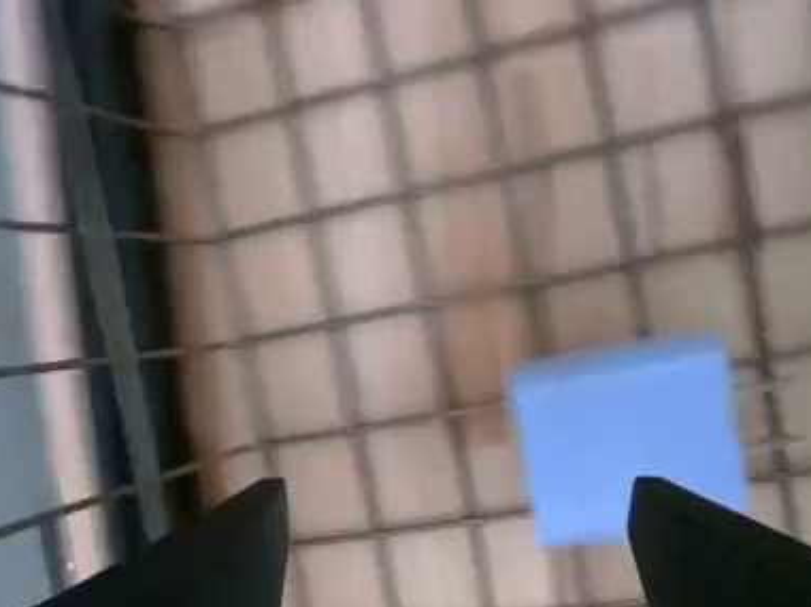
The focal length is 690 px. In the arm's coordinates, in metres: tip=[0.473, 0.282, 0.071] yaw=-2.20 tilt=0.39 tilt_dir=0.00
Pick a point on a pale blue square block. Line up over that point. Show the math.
Pale blue square block: at (622, 435)
Going straight down, the gripper lands at: (507, 456)
Error right in the image: about 0.027 m
Error up in the image: about 0.009 m
Image right, in the arm's axes = (cos(yaw), sin(yaw)) = (cos(-2.20), sin(-2.20)) = (-0.589, -0.808)
Image up, in the arm's axes = (-sin(yaw), cos(yaw)) = (0.808, -0.589)
Move = error right * image right + error up * image up = 0.027 * (-0.589, -0.808) + 0.009 * (0.808, -0.589) = (-0.009, -0.027) m
Target = tip + move = (0.473, 0.282) + (-0.009, -0.027) = (0.464, 0.255) m
Length of the move = sqrt((-0.009)^2 + (-0.027)^2) = 0.028 m
Already lined up (within 0.02 m)? 0.028 >= 0.02, so no
